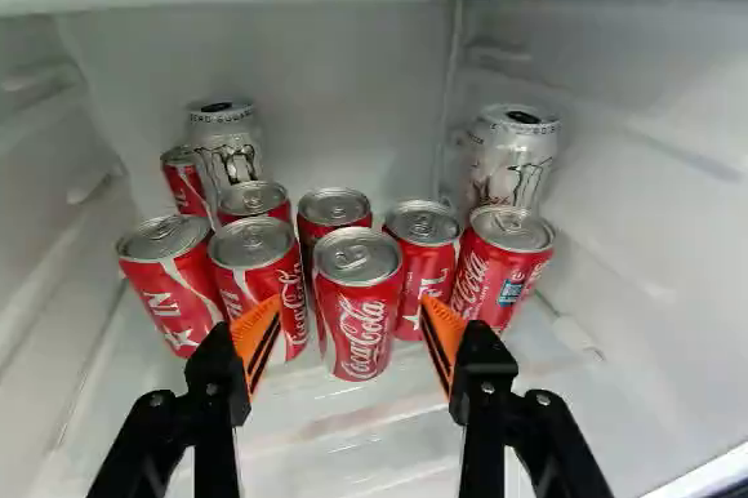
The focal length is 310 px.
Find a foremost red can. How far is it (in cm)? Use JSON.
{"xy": [506, 240], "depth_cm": 19.7}
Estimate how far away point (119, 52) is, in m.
0.267
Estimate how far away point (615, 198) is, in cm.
21.2
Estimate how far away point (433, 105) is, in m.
0.369
